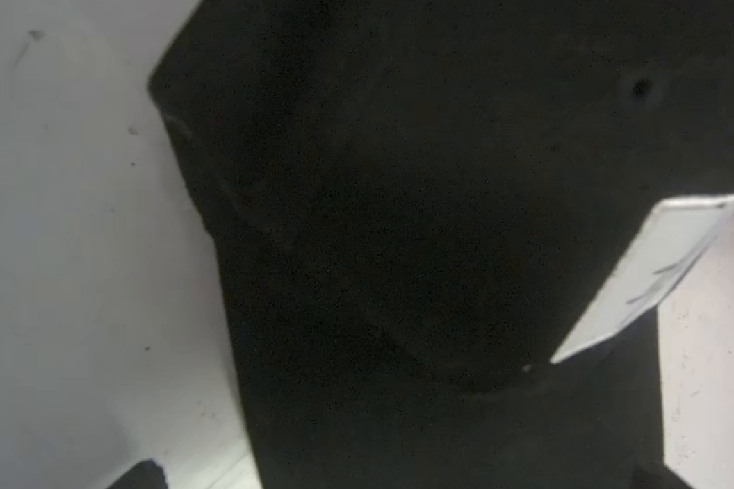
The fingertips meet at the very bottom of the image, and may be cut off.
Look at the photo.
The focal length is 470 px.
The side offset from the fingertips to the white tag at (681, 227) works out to 53 mm right.
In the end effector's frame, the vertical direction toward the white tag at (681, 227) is up.
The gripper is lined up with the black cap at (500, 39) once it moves 15 mm right and 79 mm up.
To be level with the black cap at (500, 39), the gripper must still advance 15 mm.
